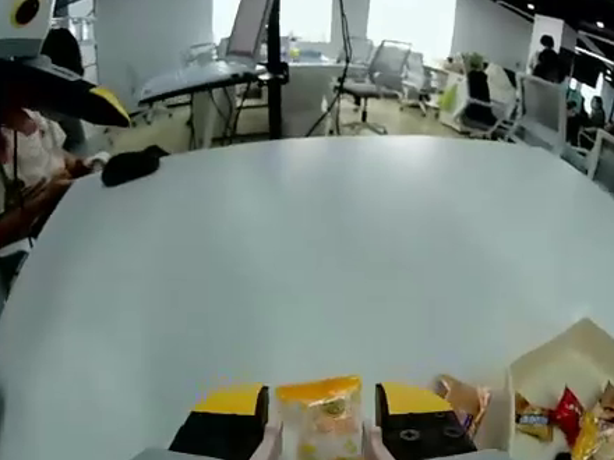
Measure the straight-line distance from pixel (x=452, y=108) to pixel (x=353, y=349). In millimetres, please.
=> 3833 millimetres
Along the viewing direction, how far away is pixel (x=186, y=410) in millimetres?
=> 146 millimetres
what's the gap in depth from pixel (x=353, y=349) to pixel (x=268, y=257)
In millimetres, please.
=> 72 millimetres
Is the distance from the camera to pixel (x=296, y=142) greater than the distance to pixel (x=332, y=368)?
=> Yep
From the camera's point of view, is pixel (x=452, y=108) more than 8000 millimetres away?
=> Nope
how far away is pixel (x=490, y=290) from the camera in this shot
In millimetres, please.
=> 229 millimetres
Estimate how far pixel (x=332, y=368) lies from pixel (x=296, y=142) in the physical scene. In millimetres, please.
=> 392 millimetres
